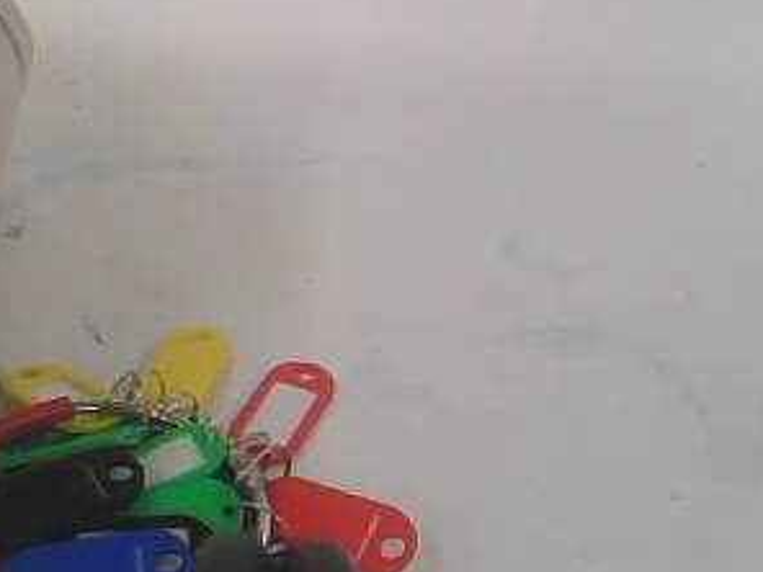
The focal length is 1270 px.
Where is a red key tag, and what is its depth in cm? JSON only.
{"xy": [372, 532], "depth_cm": 34.5}
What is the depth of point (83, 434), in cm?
36.4
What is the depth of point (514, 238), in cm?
48.5
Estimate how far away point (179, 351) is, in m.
0.419
